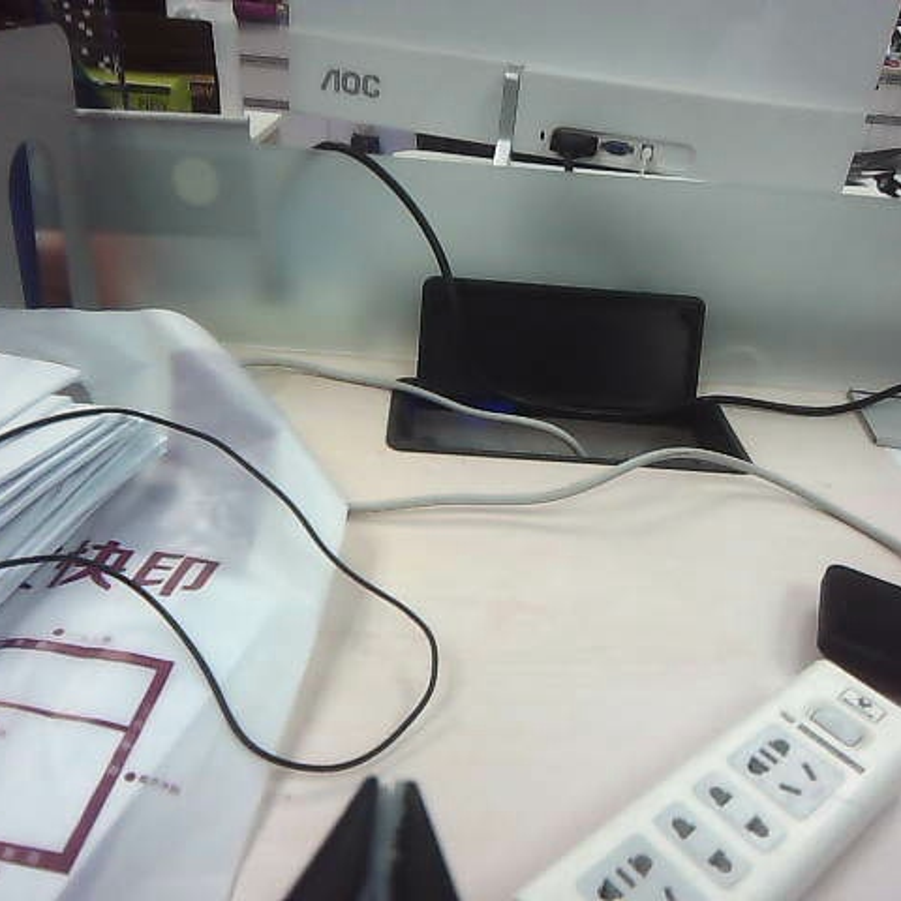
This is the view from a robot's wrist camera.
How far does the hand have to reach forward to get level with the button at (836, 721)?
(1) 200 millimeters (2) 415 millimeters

1

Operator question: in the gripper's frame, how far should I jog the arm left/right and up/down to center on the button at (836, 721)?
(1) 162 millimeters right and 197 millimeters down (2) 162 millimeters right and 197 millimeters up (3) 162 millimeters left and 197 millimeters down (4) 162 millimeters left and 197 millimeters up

1

